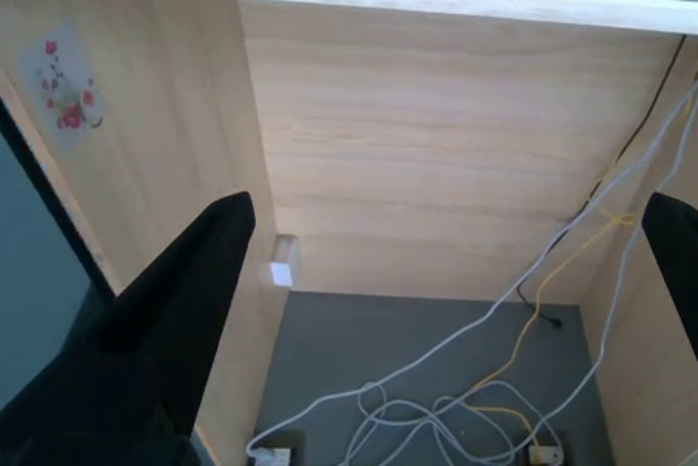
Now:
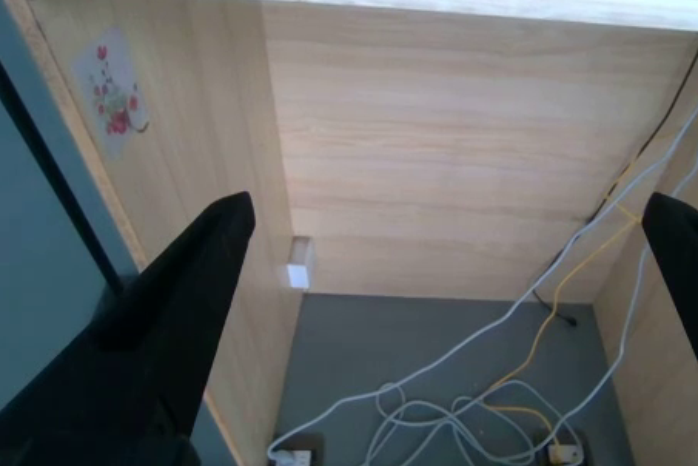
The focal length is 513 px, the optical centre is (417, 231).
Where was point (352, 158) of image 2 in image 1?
[333, 156]
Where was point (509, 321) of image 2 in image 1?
[490, 321]
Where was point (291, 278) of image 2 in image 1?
[275, 276]
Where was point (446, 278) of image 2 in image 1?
[430, 278]
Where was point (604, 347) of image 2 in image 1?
[588, 348]
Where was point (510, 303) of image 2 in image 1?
[492, 302]
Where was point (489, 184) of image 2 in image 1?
[471, 184]
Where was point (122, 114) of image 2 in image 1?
[75, 109]
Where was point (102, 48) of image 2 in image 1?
[51, 43]
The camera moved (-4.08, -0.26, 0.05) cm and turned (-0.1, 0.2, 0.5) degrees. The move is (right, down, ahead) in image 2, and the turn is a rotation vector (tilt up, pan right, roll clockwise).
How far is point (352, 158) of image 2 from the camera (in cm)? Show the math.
Match in image 1: (333, 156)
Lens distortion: small
With the camera's turn undone = (333, 156) rotated by (0.1, -0.2, -0.5) degrees = (330, 156)
Shift in x = 330 - 352 = -22 px
Pixels from centre = 330 - 417 = -87 px
Depth = (focal length * move right - pixels from centre * move ahead) / shift = (513 * (-4.08) - (-87) * 0.05) / (-22) = (-2093.04 - (-4.35)) / (-22) = -2088.69 / (-22) = 94.9 cm
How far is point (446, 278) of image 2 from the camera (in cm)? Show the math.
Match in image 1: (430, 278)
Lens distortion: small
With the camera's turn undone = (430, 278) rotated by (0.1, -0.2, -0.5) degrees = (429, 277)
Shift in x = 429 - 446 = -17 px
Pixels from centre = 429 - 417 = 12 px
Depth = (focal length * move right - pixels from centre * move ahead) / shift = (513 * (-4.08) - 12 * 0.05) / (-17) = (-2093.04 - 0.6) / (-17) = -2093.64 / (-17) = 123.2 cm
